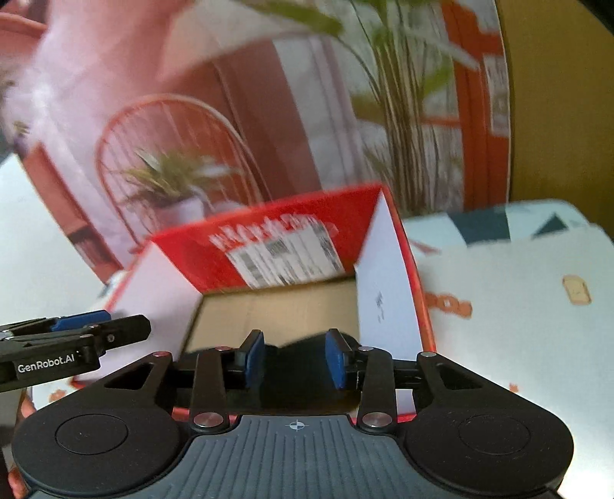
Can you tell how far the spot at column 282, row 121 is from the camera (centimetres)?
48.6 cm

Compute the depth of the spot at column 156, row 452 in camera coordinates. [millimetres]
42 mm

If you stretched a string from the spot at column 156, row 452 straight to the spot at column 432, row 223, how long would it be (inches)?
18.2 in

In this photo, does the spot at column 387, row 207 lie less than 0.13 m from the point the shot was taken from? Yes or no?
No

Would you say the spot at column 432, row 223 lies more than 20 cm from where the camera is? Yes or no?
Yes

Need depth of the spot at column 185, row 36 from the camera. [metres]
0.358 m

